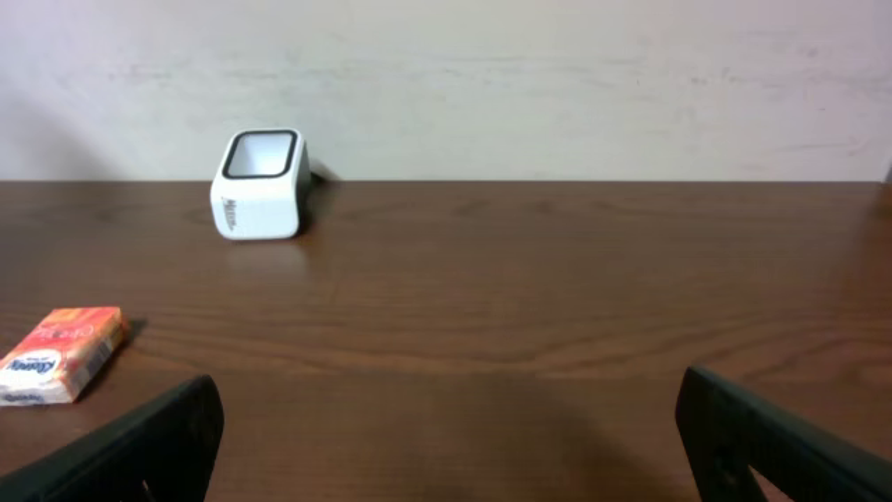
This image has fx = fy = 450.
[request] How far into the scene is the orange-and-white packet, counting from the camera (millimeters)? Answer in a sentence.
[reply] The estimated depth of the orange-and-white packet from the camera is 292 mm.
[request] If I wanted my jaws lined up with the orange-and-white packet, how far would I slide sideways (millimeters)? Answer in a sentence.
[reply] With respect to the gripper tips, the lateral displacement of the orange-and-white packet is 256 mm left.
